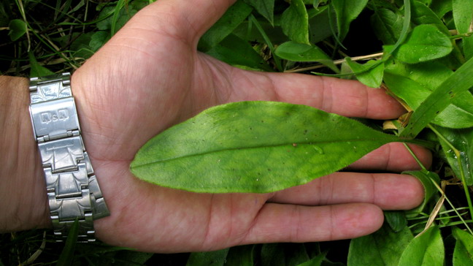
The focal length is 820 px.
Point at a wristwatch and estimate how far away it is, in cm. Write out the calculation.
Location: (64, 158)
Edges: (47, 77), (83, 241)
Apparent size = √((83 - 47)² + (241 - 77)²) = 168 px
Physical size ≈ 7.8 cm
Distance = focal length · physical size / apparent size = 820 · 7.8 / 168 = 38.1 cm
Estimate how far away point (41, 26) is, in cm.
48.0
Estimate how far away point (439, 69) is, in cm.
41.5
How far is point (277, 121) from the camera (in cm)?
37.6
